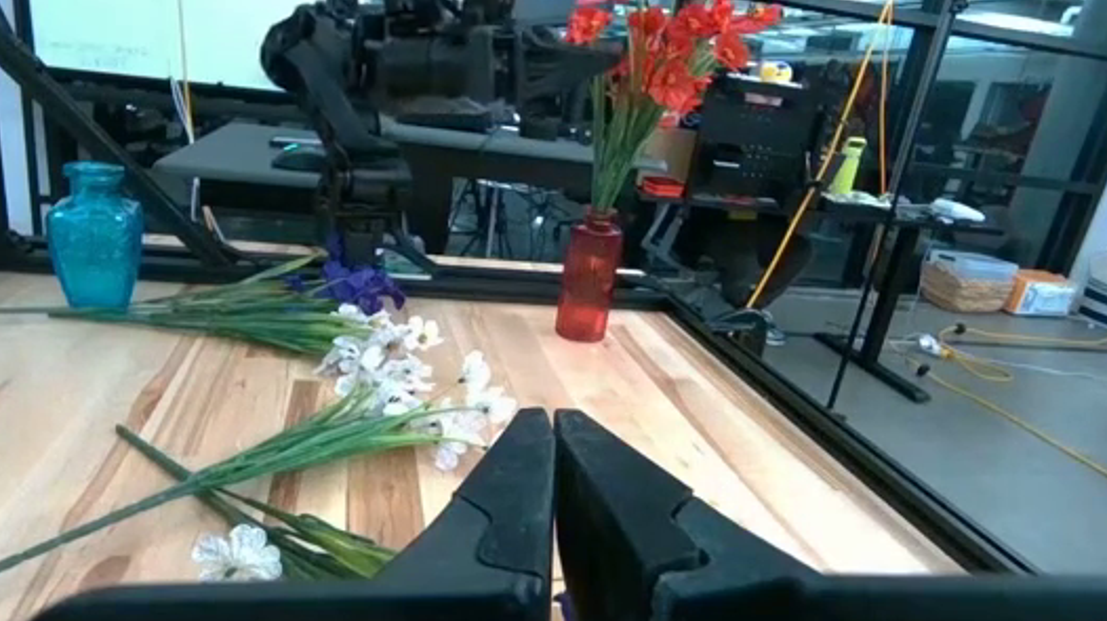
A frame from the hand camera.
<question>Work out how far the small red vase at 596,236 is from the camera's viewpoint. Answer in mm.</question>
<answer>Maybe 653 mm.</answer>
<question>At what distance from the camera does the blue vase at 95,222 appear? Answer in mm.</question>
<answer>I'd say 563 mm.</answer>
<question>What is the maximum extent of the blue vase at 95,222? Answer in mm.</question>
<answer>I'd say 123 mm.</answer>
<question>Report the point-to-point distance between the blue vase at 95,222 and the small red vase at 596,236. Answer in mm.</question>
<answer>Around 438 mm, point to point.</answer>
